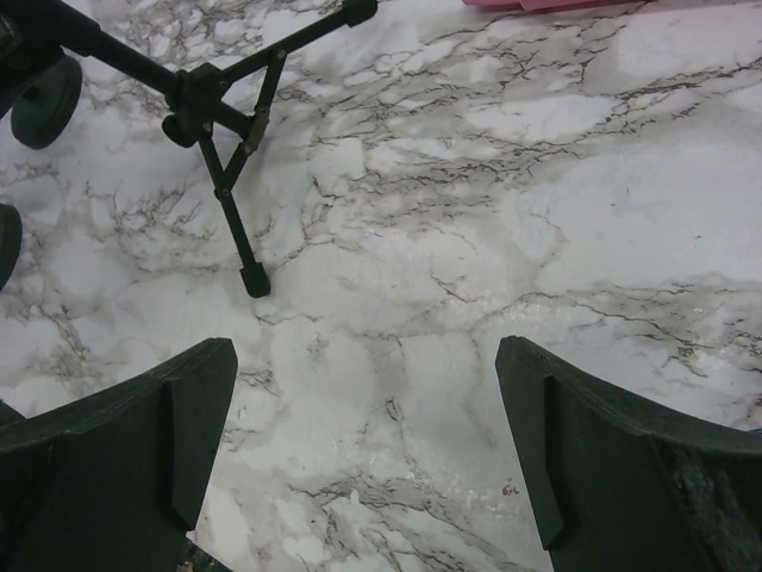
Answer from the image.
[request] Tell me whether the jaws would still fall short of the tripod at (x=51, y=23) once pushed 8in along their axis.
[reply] Nope
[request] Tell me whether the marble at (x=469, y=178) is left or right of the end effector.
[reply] Right
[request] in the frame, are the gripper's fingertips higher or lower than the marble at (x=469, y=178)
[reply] Lower
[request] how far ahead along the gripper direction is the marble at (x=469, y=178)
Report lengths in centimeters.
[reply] 12.9cm
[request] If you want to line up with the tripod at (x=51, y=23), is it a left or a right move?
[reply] Left
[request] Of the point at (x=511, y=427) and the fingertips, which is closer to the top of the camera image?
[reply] The fingertips
